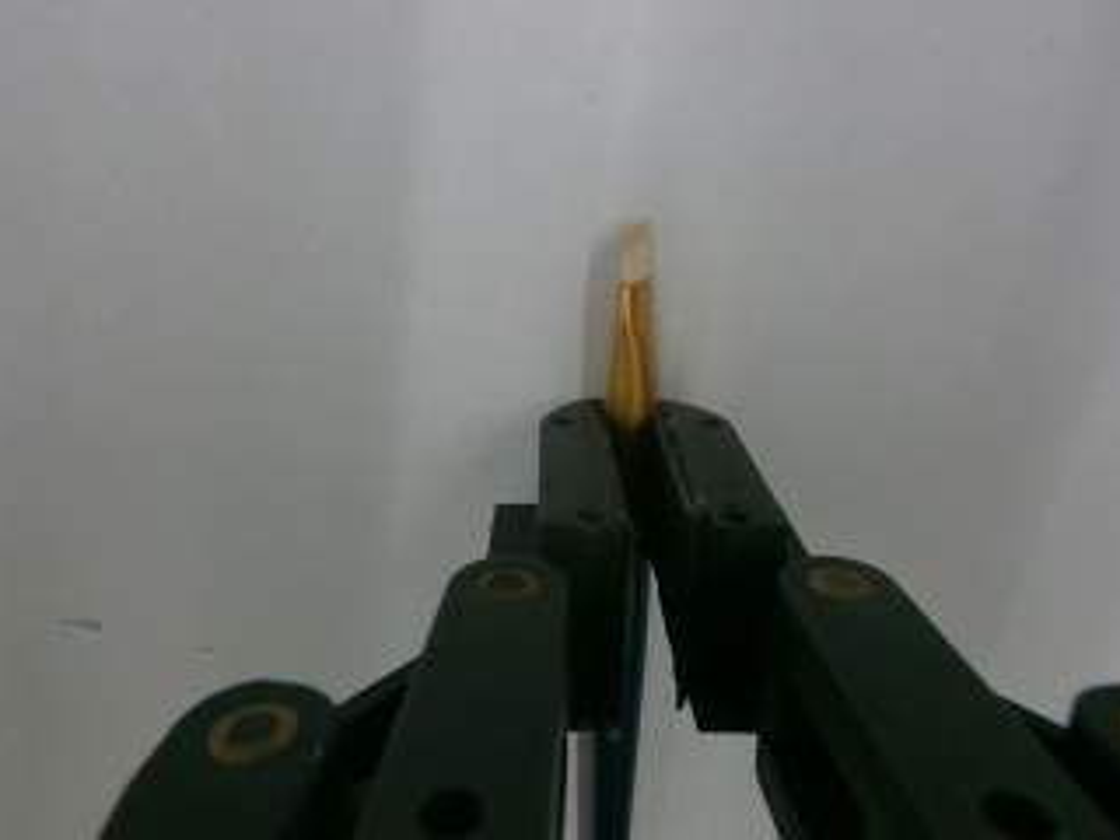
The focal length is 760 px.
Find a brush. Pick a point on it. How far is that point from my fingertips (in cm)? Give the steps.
Where the fingertips would meet: pixel (622, 463), depth ≈ 11.2 cm
Brush: pixel (631, 330), depth ≈ 9.7 cm
Forward = object depth − fingertip depth = 9.7 − 11.2 = -1.5 cm
Right of the fingertips ≈ 0.0 cm
Down from the fingertips ≈ -1.8 cm
Distance = √(forward² + right² + down²) = √((-1.5)² + 0.0² + (-1.8)²) = 2.3 cm
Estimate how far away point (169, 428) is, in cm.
10.2
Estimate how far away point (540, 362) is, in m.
0.10
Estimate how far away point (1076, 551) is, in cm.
11.1
